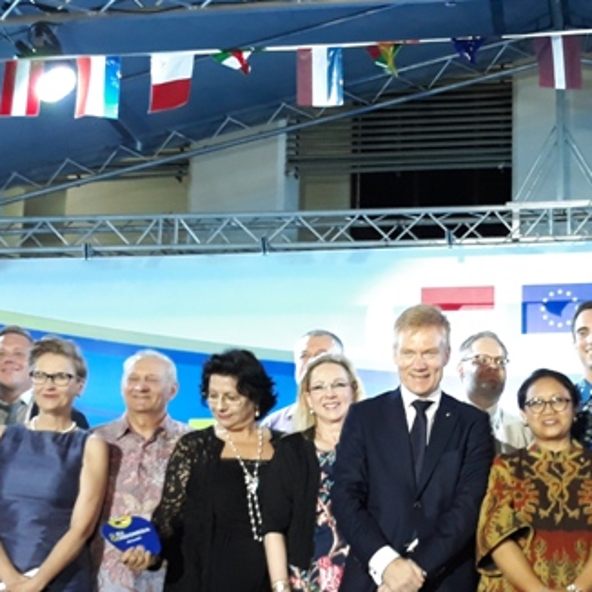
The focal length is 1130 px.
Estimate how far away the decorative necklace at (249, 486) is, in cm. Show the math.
Opposite edges: (231, 434), (259, 540)
True size ≈ 36.8 cm
Size in pixels = √((259 - 231)² + (540 - 434)²) = 110 px
Depth = focal length · true size / size in pixels = 1130 · 36.8 / 110 = 378.0 cm
